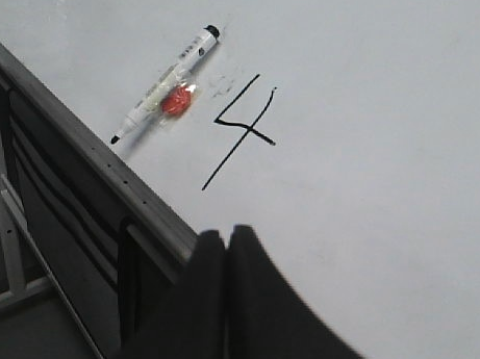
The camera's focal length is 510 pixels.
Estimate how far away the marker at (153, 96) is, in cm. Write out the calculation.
True span ~ 12.9 cm
Edges: (112, 143), (215, 29)
Apparent span = sqrt((215 - 112)**2 + (143 - 29)**2) = 154 px
Depth = focal length * true span / apparent span = 510 * 12.9 / 154 = 42.7 cm
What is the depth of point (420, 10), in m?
0.350
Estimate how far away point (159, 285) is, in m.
0.429
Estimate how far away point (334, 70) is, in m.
0.365
